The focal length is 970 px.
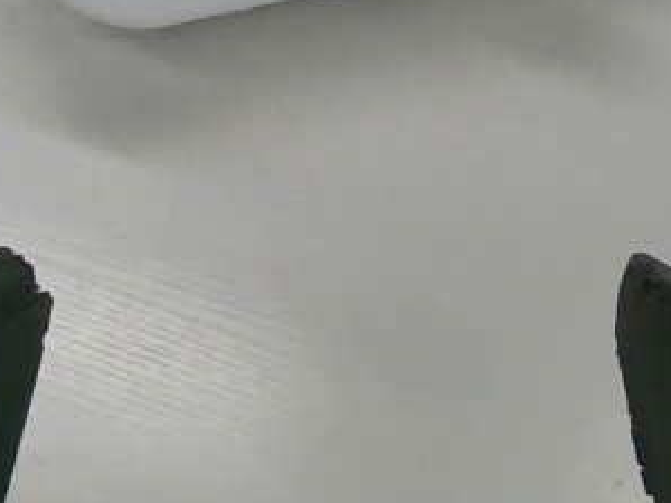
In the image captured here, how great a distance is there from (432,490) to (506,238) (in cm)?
11.6

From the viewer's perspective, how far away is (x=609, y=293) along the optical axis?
1.486 feet

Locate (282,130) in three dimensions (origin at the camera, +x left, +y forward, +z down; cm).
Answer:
(2.3, 42.7, -5.4)

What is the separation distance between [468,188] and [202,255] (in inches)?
4.98

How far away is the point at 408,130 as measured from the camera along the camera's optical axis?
0.443m

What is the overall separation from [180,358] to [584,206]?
0.662 ft

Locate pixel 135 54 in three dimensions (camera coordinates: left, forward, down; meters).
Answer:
(0.087, 0.416, -0.086)

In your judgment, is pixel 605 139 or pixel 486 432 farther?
pixel 605 139

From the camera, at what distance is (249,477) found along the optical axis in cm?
39.3

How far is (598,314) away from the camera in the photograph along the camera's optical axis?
44.9cm

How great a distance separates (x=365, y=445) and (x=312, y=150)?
128 mm

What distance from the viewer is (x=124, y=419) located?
38.5cm

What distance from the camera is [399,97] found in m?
0.445

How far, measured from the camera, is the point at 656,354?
5.07 inches

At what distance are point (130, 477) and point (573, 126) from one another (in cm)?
25.8

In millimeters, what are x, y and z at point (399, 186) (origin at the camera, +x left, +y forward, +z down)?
(-29, 436, -30)

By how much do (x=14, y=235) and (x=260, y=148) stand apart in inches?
4.25

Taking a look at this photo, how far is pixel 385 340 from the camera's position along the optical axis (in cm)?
42.0

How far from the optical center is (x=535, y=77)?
0.467m
